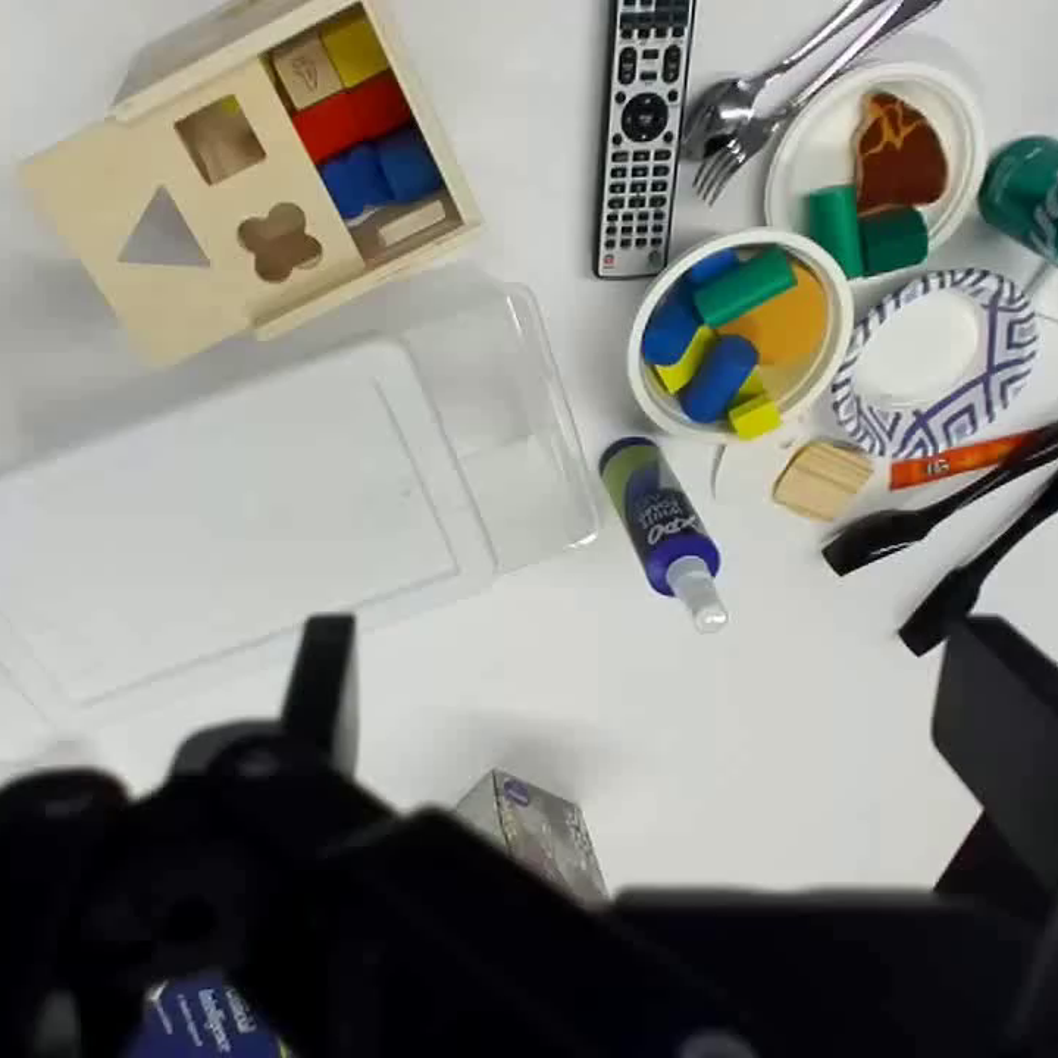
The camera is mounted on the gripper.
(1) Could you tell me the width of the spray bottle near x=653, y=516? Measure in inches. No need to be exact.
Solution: 2 inches
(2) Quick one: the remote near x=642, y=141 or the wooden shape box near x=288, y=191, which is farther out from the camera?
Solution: the remote
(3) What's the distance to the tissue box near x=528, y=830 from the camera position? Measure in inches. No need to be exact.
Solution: 38 inches
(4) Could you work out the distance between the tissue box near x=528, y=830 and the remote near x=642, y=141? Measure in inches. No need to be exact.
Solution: 23 inches
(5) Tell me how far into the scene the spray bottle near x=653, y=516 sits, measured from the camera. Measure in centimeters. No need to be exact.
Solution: 74 centimeters
